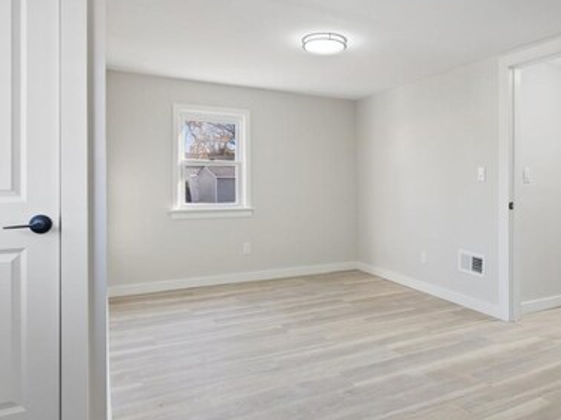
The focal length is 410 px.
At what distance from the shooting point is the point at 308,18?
9.16ft

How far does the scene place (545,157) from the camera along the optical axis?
3682mm

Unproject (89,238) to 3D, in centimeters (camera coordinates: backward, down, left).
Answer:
(-178, 11, 77)

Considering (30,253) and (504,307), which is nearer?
(30,253)

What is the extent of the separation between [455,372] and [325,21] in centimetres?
245

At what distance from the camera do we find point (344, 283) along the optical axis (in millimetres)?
4756

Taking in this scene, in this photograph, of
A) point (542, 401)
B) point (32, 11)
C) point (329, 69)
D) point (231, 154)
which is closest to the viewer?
point (32, 11)

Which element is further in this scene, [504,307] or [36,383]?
[504,307]

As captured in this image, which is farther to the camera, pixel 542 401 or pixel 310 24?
pixel 310 24

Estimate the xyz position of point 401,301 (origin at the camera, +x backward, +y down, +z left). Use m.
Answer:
(-3.99, 0.88, -1.20)

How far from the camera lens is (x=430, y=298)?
408 centimetres

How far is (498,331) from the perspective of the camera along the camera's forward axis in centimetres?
312

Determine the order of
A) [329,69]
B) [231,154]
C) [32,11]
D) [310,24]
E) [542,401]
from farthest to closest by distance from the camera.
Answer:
[231,154] → [329,69] → [310,24] → [542,401] → [32,11]

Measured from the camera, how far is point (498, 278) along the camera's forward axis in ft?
11.2

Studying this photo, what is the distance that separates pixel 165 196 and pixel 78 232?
9.50ft

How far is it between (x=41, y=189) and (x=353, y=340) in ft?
7.27

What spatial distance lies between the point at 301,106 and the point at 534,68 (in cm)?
260

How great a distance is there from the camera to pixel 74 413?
1.77 meters

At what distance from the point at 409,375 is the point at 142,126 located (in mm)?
3500

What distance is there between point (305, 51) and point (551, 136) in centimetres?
247

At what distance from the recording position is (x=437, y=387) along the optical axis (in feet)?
7.45

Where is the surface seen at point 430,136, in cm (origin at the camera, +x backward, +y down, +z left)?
(-417, -77, -158)

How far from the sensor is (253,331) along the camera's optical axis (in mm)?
3272
